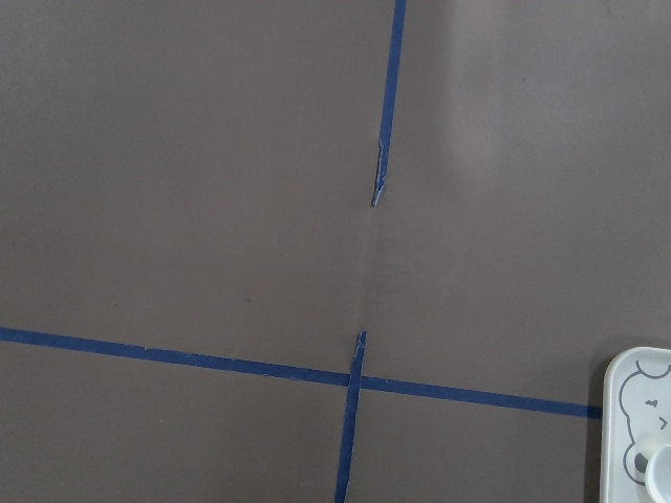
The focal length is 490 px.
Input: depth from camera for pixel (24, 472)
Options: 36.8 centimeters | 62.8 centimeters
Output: 36.8 centimeters
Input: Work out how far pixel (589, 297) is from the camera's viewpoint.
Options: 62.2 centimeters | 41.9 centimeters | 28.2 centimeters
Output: 41.9 centimeters
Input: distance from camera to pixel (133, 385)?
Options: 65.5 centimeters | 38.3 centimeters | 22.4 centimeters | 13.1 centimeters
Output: 38.3 centimeters
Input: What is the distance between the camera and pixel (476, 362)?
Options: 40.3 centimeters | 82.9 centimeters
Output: 40.3 centimeters
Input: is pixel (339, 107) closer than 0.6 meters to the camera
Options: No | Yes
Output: Yes
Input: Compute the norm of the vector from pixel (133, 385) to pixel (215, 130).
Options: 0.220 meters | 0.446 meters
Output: 0.220 meters
